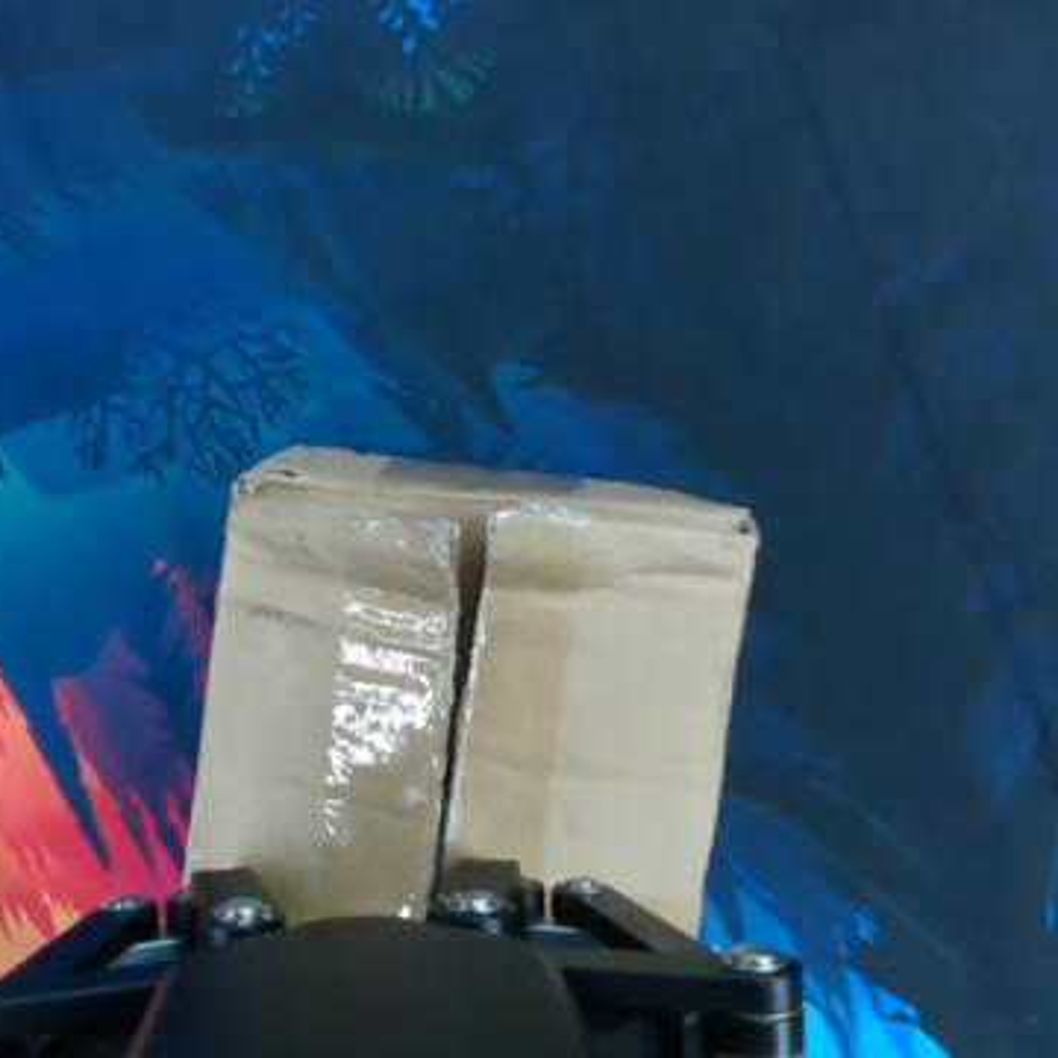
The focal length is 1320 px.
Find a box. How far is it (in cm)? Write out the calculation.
Pixel: (424, 574)
Opposite edges: (212, 671), (723, 733)
Size in the image = √((723 - 212)² + (733 - 671)²) = 515 px
Real size ≈ 10.6 cm
Distance from the camera = focal length · real size / size in the image = 1320 · 10.6 / 515 = 27.2 cm
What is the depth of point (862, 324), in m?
0.406
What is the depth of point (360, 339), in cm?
41.1
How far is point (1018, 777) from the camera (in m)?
0.416
